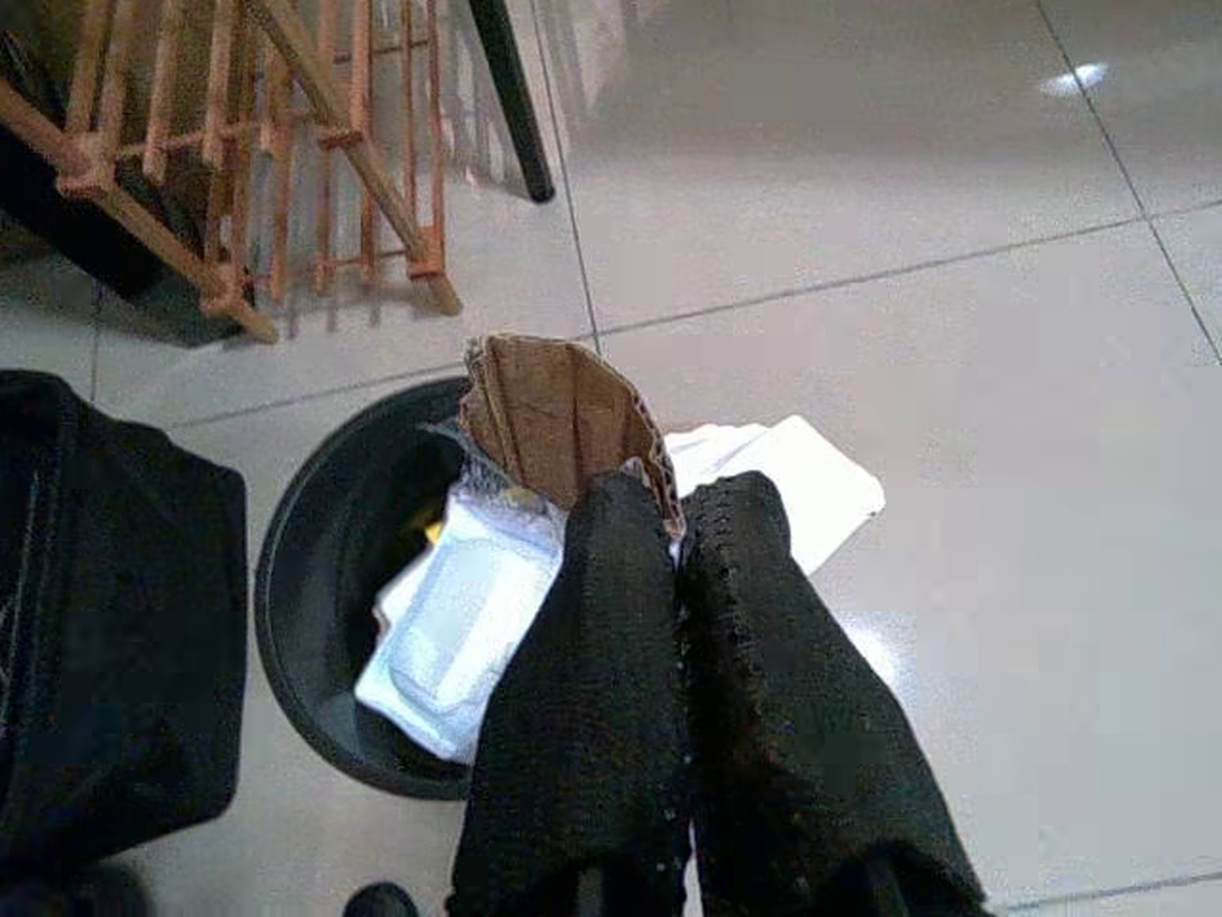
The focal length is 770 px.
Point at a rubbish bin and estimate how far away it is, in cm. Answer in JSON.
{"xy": [346, 526], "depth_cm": 53.6}
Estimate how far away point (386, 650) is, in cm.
50.9
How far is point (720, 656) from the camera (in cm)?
6.4
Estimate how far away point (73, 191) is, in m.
0.549
